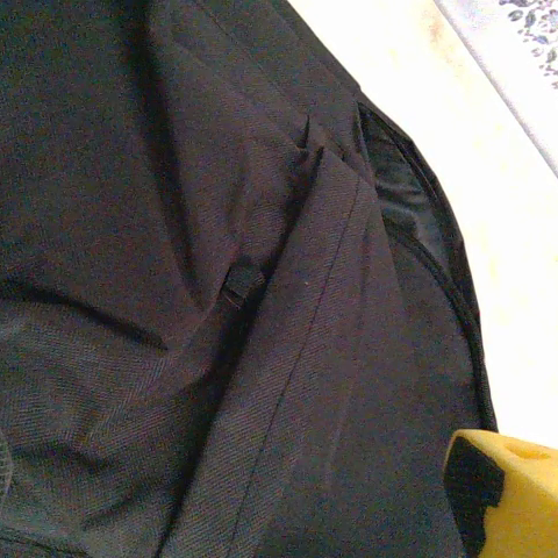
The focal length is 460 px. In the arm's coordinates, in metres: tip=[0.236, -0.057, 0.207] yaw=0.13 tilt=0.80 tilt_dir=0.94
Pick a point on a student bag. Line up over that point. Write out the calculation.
Student bag: pixel (149, 233)
Spot straight below the gripper: (109, 405)
Error right in the picture ≈ 0.015 m
Error up in the picture ≈ 0.058 m
Picture right, in the arm's axes = (cos(yaw), sin(yaw)) = (cos(0.13), sin(0.13)) = (0.992, 0.130)
Picture up, in the arm's axes = (-sin(yaw), cos(yaw)) = (-0.130, 0.992)
Move = error right * picture right + error up * picture up = 0.015 * (0.992, 0.130) + 0.058 * (-0.130, 0.992) = (0.007, 0.059) m
Target = tip + move = (0.236, -0.057) + (0.007, 0.059) = (0.243, 0.002) m
Length of the move = sqrt(0.007^2 + 0.059^2) = 0.059 m
Already lined up (within 0.02 m)? 0.059 >= 0.02, so no
